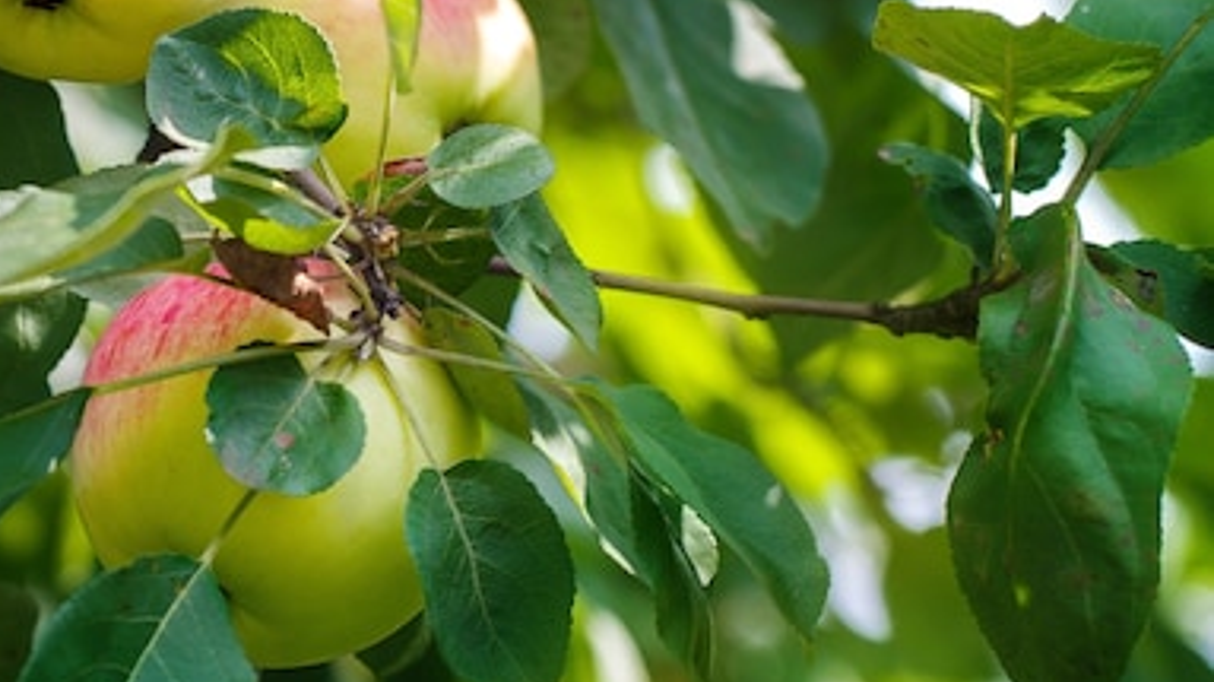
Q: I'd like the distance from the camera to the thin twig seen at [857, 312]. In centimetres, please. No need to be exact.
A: 67
